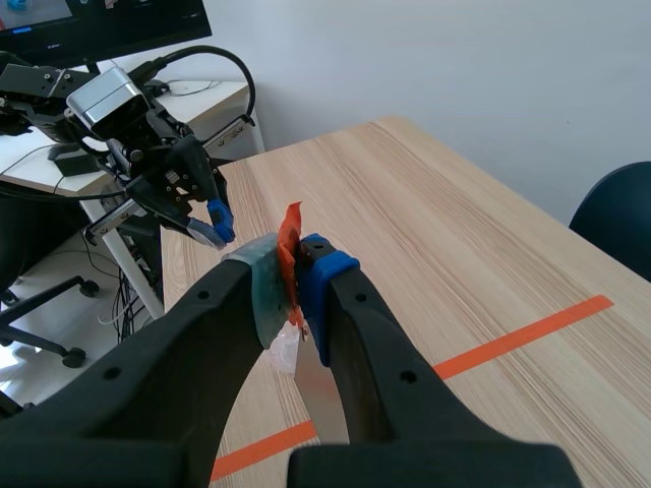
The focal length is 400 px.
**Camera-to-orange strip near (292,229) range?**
12.2 cm

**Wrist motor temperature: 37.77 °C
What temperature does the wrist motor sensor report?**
The wrist motor sensor reports 37.77 °C.

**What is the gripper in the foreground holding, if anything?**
A thin orange-red item

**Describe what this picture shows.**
A dark gripper pinches a thin orange-red item above a light wooden table marked with orange tape, with a second robot arm, a desk and part of a screen off to the left.

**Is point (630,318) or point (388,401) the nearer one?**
point (388,401)

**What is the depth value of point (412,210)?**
68.2 cm

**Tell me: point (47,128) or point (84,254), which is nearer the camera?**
point (47,128)

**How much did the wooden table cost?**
The photo can't tell me what the table cost.

